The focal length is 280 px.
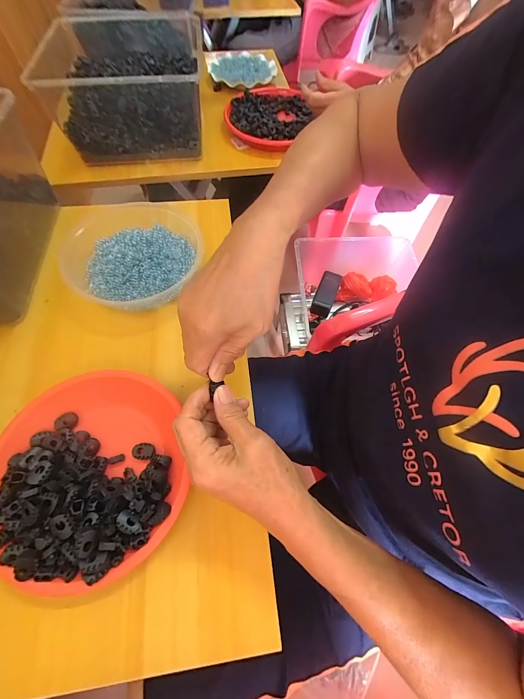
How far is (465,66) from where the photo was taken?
0.20 metres

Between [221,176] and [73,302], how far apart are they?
0.42m

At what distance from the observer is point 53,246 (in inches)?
16.22

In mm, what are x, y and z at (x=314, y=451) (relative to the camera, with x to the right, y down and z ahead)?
(85, 164, 449)

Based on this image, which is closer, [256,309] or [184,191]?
[256,309]

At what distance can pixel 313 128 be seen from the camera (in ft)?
0.91

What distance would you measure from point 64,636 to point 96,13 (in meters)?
1.11

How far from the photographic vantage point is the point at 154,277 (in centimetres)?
38.9

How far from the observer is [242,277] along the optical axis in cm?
20.7

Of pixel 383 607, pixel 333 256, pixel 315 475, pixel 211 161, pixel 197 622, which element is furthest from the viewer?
pixel 333 256

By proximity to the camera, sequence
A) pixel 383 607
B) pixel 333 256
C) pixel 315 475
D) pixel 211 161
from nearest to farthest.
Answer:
pixel 383 607, pixel 315 475, pixel 211 161, pixel 333 256

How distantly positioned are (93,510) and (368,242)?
768 mm

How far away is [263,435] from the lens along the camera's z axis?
223mm

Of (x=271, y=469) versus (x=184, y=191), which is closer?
(x=271, y=469)

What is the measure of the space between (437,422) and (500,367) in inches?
2.06

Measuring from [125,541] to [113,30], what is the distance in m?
1.03

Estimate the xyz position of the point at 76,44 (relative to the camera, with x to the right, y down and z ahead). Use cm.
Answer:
(-42.6, -70.2, 64.2)

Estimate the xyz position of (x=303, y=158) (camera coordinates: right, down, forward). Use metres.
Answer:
(0.037, -0.172, 0.251)

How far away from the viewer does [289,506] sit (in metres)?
0.21

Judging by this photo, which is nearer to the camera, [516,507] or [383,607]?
[516,507]

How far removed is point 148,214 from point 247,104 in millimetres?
468

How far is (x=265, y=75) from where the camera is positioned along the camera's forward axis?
2.461 feet

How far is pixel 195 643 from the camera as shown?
239 millimetres
